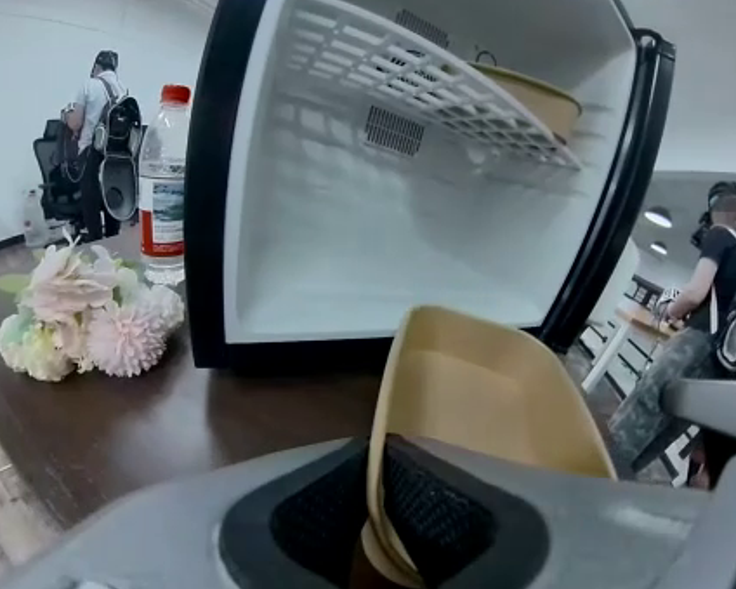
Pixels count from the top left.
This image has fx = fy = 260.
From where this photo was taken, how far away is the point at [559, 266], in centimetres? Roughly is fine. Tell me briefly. Looks like 30 cm.
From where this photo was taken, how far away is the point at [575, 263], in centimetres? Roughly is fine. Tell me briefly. Looks like 29 cm.
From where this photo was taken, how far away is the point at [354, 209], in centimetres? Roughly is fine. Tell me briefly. Looks like 37 cm.
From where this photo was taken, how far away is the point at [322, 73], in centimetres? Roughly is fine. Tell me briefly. Looks like 23 cm.
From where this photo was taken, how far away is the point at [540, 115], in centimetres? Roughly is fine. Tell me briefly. Looks like 21 cm.
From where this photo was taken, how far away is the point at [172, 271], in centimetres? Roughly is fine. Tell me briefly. Looks like 28 cm.
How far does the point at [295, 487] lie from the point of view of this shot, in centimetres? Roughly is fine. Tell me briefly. Maybe 6 cm.
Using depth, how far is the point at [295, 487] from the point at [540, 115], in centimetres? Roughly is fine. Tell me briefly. About 35 cm apart.
